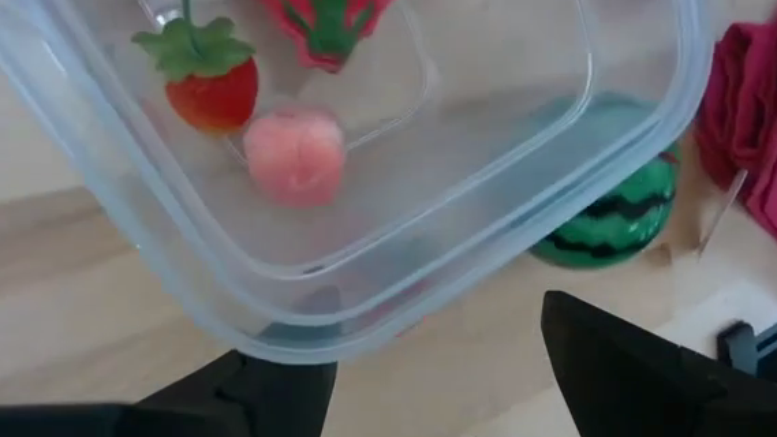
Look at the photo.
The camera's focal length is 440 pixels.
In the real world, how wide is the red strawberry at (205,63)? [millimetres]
25 mm
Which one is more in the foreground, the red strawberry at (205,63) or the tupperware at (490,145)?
the red strawberry
